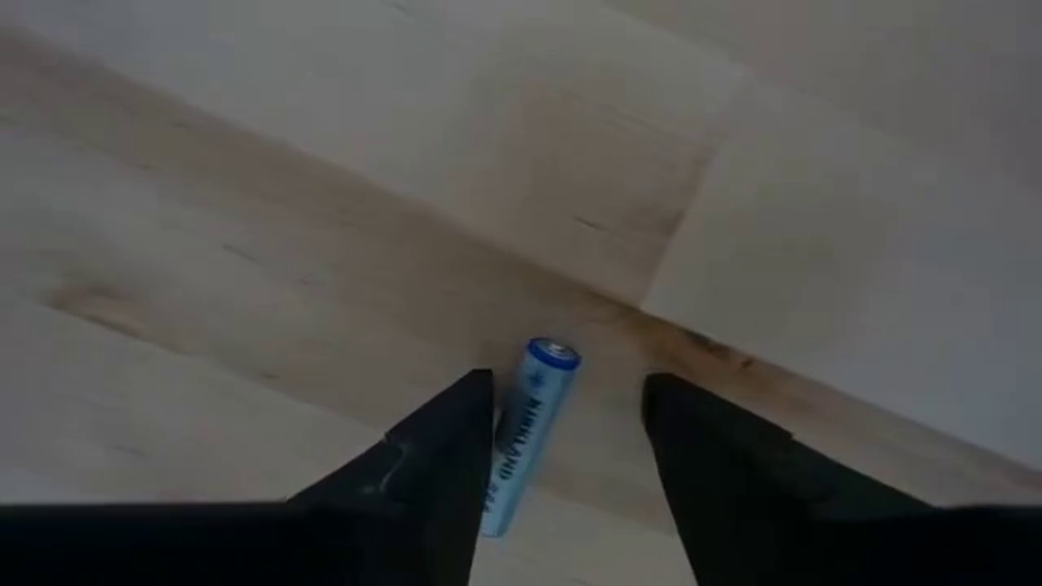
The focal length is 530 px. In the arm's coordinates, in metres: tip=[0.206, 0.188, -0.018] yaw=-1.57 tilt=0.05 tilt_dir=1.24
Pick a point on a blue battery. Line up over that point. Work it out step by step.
Blue battery: at (525, 427)
Where the gripper would land: (575, 385)
Gap right in the image: about -0.010 m
Gap up in the image: about -0.003 m
Image right, in the arm's axes = (cos(yaw), sin(yaw)) = (cos(-1.57), sin(-1.57)) = (0.001, -1.000)
Image up, in the arm's axes = (-sin(yaw), cos(yaw)) = (1.000, 0.001)
Move = gap right * image right + gap up * image up = -0.010 * (0.001, -1.000) + (-0.003) * (1.000, 0.001) = (-0.003, 0.010) m
Goal = tip + move = (0.206, 0.188) + (-0.003, 0.010) = (0.203, 0.198) m
Length of the move = sqrt((-0.003)^2 + 0.010^2) = 0.010 m
Lined up before moving (within 0.02 m)? 0.010 < 0.02, so yes
